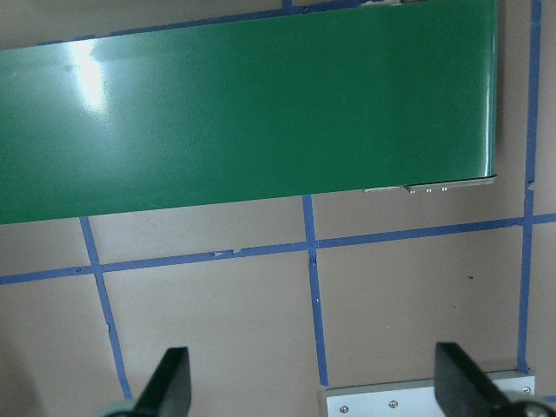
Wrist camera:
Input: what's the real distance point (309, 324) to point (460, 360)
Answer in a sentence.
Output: I'd say 36.0 cm.
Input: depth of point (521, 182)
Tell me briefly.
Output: Depth: 43.0 cm.
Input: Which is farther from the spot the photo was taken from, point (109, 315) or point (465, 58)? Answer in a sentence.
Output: It would be point (109, 315).
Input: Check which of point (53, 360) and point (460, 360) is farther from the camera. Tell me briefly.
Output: Point (53, 360), by depth.
